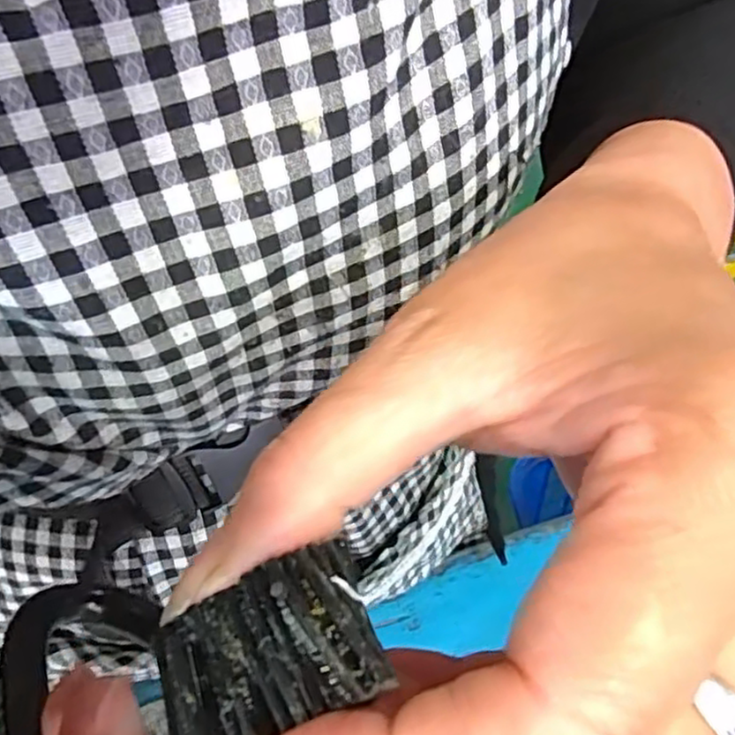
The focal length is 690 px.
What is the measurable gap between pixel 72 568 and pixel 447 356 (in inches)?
8.05

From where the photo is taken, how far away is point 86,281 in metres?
0.133

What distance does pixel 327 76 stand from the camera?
0.425 ft

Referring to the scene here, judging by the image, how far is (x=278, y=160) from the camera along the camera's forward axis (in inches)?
5.29

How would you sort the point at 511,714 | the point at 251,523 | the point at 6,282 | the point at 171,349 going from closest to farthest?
the point at 511,714 → the point at 251,523 → the point at 6,282 → the point at 171,349

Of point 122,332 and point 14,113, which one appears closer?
point 14,113

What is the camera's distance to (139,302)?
0.465 feet

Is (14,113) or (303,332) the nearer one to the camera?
(14,113)

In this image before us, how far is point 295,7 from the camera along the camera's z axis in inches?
4.74

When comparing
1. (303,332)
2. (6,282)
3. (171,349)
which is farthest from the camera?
(303,332)

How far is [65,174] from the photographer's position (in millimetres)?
121

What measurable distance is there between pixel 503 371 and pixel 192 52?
7.5 centimetres

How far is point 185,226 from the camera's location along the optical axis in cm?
13.6

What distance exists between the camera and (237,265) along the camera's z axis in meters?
0.145

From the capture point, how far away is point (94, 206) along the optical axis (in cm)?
12.7

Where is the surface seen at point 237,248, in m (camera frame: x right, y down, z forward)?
(-0.027, -0.025, 0.143)

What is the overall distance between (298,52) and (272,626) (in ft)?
0.322

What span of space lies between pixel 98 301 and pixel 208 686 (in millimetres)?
79

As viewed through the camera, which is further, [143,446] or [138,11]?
[143,446]

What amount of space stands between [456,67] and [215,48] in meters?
0.055

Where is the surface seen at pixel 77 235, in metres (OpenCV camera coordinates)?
(-0.054, -0.025, 0.127)

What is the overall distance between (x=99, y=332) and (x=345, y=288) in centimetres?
5.9

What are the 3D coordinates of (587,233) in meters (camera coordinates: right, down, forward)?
(0.037, -0.023, 0.121)
